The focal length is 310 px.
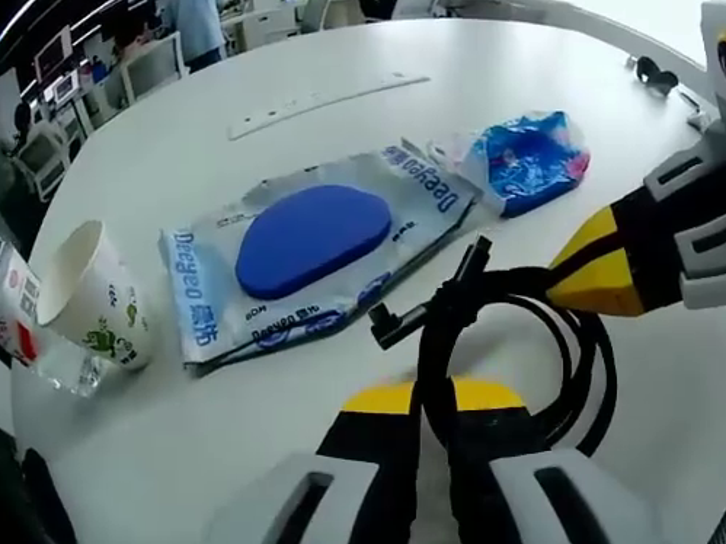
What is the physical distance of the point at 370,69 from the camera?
1.394 feet

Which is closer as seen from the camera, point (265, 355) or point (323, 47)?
point (265, 355)

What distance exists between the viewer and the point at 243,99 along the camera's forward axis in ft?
1.322

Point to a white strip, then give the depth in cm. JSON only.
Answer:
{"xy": [320, 101], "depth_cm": 35.6}

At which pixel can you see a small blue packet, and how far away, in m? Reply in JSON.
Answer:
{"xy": [531, 162], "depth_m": 0.227}

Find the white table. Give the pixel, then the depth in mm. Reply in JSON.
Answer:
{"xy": [539, 53], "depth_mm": 520}

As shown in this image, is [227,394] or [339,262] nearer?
[227,394]

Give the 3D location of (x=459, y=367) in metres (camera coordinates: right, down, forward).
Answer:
(0.048, 0.051, 0.150)

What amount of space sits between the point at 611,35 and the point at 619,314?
2.388 m

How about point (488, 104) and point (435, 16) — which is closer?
point (488, 104)

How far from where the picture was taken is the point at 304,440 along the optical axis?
13.8cm

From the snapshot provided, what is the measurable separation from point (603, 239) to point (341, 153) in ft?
0.764

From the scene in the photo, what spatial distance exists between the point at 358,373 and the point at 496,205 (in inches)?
5.89

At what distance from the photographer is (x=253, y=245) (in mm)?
200

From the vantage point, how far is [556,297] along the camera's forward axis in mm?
121

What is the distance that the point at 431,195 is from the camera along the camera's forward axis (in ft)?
0.673

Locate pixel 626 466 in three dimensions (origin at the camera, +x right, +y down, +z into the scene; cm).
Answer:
(13.4, 11.3, 9.5)

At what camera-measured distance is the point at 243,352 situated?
0.163m

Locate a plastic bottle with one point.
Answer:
(8, 322)

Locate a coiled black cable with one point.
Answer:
[585, 355]

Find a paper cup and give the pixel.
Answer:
(88,314)

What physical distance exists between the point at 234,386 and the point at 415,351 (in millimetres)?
104

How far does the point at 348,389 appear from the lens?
15.2 centimetres
